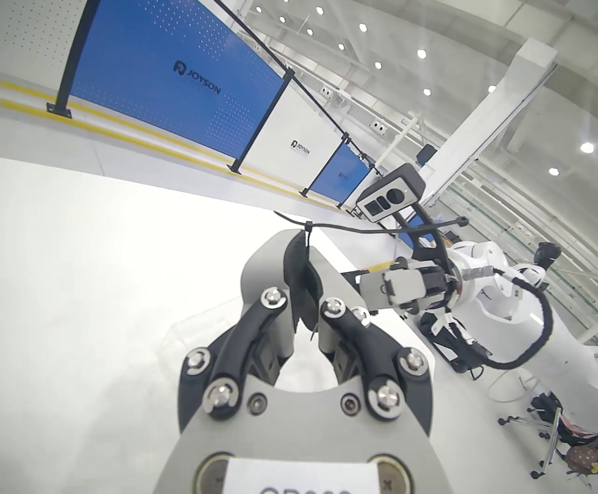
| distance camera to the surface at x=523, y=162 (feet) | 13.5 |
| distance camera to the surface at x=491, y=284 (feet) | 0.8 |
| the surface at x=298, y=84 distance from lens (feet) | 7.4 |
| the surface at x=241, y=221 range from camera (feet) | 1.6 |
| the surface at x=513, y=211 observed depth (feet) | 14.4 |
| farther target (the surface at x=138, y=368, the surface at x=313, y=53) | surface at x=313, y=53 |
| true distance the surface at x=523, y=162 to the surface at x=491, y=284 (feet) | 19.4 |
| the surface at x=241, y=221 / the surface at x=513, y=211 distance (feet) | 19.7 |
